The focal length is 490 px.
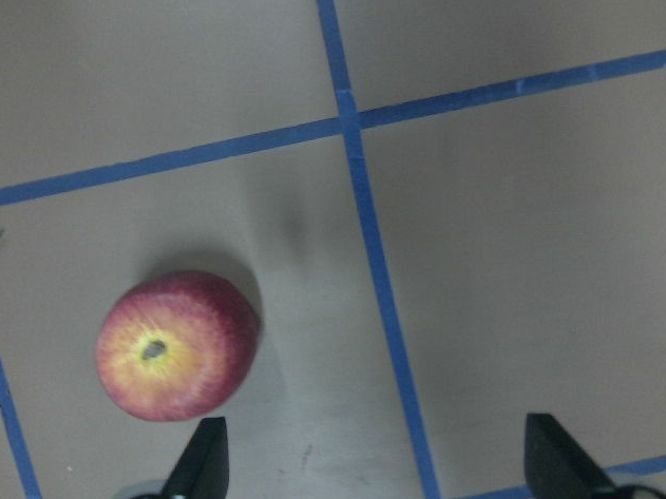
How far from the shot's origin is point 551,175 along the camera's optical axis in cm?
28.2

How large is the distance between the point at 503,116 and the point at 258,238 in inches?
6.21

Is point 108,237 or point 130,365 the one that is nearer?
point 130,365

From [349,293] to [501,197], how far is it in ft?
0.342

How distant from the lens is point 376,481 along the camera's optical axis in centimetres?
29.8

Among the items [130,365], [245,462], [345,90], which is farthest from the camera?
[245,462]

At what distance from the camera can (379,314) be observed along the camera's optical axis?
11.39 inches

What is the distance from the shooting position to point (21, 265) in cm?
28.6

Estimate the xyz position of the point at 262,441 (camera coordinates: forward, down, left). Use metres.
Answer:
(0.296, 0.116, 0.043)

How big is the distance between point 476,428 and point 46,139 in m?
0.303

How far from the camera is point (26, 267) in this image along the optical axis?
11.25 inches

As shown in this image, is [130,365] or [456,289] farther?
[456,289]

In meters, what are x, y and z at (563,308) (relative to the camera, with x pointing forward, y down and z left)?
(0.289, 0.035, -0.136)

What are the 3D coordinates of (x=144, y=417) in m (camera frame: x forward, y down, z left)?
(0.233, 0.080, 0.090)

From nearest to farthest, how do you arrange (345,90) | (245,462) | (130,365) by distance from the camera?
(130,365)
(345,90)
(245,462)

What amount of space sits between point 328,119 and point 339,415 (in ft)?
0.573

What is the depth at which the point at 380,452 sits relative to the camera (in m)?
0.297

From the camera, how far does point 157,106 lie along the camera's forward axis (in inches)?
10.93

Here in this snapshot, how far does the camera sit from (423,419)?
29.5 centimetres

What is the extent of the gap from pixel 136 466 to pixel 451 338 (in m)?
0.206

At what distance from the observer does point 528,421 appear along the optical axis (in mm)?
143

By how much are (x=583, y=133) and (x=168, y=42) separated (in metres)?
0.241
